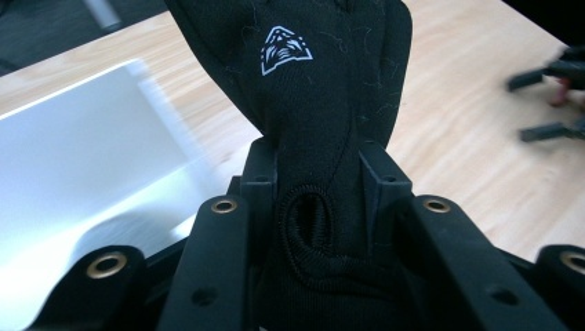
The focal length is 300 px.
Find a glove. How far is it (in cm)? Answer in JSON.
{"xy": [324, 104], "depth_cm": 9.8}
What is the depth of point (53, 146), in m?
0.20
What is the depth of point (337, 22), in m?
0.11
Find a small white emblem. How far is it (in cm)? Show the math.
Location: (284, 50)
Opposite edges: (261, 53), (304, 39)
Size in pixels = sqrt((304 - 261)^2 + (53 - 39)^2) = 45 px
True size ≈ 1.6 cm
Depth = focal length * true size / size in pixels = 300 * 1.6 / 45 = 10.7 cm
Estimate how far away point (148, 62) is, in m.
0.38
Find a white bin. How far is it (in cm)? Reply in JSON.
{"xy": [83, 159], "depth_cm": 22.7}
